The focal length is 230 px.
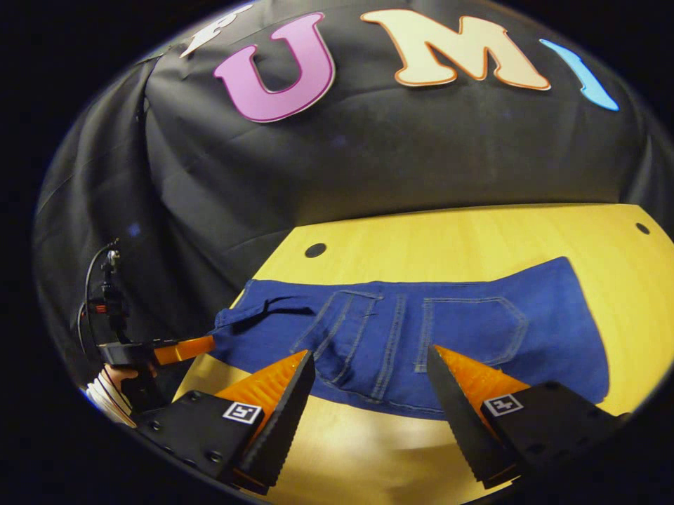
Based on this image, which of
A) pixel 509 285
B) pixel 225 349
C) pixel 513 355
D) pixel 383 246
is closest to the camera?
pixel 513 355

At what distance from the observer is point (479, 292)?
0.263m

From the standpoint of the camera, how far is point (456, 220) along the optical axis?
1.515ft

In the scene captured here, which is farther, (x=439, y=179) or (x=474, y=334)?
(x=439, y=179)

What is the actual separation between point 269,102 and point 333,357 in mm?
578

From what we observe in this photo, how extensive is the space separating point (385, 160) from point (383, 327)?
1.289 ft

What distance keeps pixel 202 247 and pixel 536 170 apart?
1103mm

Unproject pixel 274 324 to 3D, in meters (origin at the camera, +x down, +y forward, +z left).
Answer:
(0.138, 0.358, 0.112)

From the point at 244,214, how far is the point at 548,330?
767 millimetres

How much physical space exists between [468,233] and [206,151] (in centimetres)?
73.3

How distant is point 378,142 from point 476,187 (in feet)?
0.842

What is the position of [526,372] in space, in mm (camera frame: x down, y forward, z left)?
(144, 136, -192)

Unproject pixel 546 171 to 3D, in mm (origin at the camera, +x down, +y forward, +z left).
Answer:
(-232, 319, -485)

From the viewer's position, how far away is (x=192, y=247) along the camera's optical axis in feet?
2.483

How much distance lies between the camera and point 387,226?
534mm

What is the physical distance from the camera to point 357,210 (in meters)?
0.576

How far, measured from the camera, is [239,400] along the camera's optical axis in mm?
78

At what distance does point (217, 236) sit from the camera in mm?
728

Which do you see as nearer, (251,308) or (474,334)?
(474,334)

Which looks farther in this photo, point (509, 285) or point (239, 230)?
point (239, 230)

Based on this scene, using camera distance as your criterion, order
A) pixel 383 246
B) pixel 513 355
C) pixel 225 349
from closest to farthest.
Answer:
1. pixel 513 355
2. pixel 225 349
3. pixel 383 246

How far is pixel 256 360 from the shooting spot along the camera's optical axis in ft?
0.988

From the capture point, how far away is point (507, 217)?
403mm
